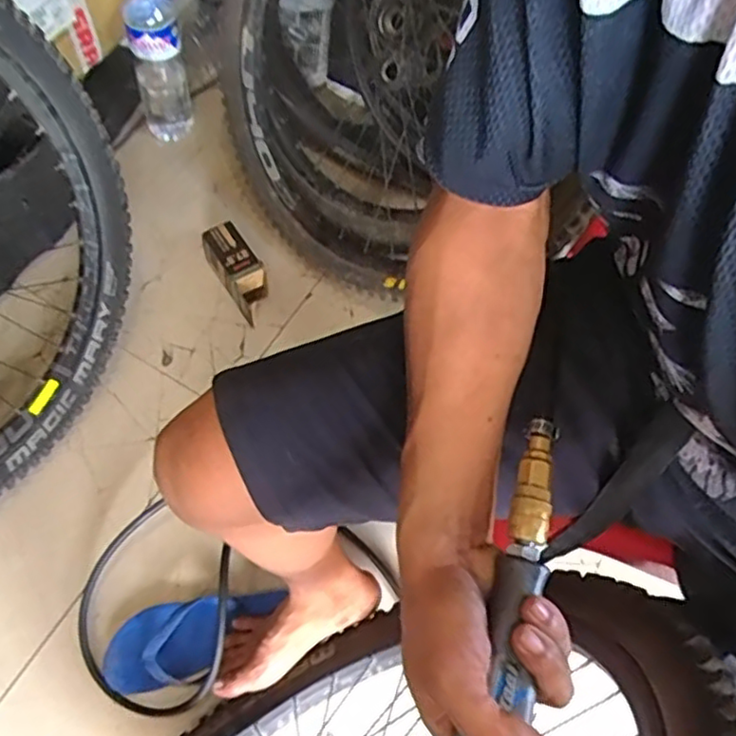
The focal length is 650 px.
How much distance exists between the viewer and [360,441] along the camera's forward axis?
16.99 inches

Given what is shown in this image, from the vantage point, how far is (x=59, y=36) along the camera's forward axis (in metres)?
1.015

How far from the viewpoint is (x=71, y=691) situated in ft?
2.674

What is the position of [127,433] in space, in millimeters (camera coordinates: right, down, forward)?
(-373, 102, 983)

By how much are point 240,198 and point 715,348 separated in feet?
3.344

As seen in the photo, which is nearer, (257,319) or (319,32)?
(257,319)

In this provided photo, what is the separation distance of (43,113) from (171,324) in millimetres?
376

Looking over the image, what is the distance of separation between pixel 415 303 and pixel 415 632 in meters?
0.191

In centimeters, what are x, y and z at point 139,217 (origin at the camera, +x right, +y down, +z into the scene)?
(-40.9, -26.9, 113.8)

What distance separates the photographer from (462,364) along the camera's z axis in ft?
1.301

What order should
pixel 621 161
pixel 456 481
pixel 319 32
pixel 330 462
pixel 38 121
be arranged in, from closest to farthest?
pixel 621 161, pixel 456 481, pixel 330 462, pixel 38 121, pixel 319 32

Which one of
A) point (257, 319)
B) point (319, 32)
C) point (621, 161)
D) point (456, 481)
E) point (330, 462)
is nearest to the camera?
point (621, 161)

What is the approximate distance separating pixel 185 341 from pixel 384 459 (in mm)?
714

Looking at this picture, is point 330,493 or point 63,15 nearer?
point 330,493

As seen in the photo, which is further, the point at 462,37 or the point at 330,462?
the point at 330,462

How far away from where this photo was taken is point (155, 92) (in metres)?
1.204

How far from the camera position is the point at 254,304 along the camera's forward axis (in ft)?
3.546

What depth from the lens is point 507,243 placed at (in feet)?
1.345

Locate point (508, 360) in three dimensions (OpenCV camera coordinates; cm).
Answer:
(8.5, -0.4, 40.7)

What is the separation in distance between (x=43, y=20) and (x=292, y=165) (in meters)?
0.444

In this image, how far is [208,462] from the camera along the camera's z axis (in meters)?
0.424

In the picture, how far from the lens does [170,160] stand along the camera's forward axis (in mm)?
1272

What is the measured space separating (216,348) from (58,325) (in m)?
0.268
